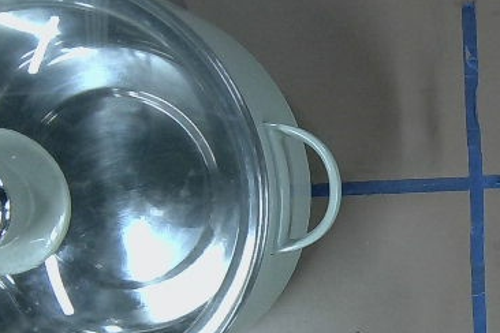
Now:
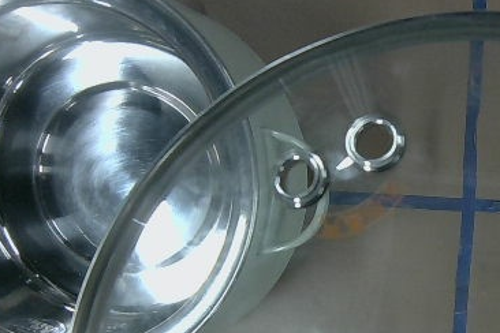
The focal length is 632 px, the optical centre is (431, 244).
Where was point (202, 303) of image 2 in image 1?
[220, 309]
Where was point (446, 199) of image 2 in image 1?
[452, 179]
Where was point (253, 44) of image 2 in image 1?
[238, 36]
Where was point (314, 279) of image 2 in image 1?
[325, 274]
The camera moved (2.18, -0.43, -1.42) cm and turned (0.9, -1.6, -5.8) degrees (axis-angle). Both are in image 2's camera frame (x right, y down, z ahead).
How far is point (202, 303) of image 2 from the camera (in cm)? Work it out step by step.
In image 1: (220, 309)
Lens distortion: small
Without the rotation = (220, 309) rotated by (-0.9, 1.6, 5.8) degrees = (233, 298)
Disparity in x = 233 − 202 = 31 px
Pixels from centre = 233 − 431 = -198 px
Depth = (focal length × move right − pixels from centre × move ahead) / disparity = (632 × 2.18 − (-198) × (-1.42)) / 31 = (1377.76 − 281.16) / 31 = 1096.6 / 31 = 35.4 cm
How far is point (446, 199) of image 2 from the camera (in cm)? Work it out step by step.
In image 1: (452, 179)
Lens distortion: small
Without the rotation = (452, 179) rotated by (-0.9, 1.6, 5.8) degrees = (476, 192)
Disparity in x = 476 − 446 = 30 px
Pixels from centre = 476 − 431 = 45 px
Depth = (focal length × move right − pixels from centre × move ahead) / disparity = (632 × 2.18 − 45 × (-1.42)) / 30 = (1377.76 − (-63.9)) / 30 = 1441.66 / 30 = 48.1 cm
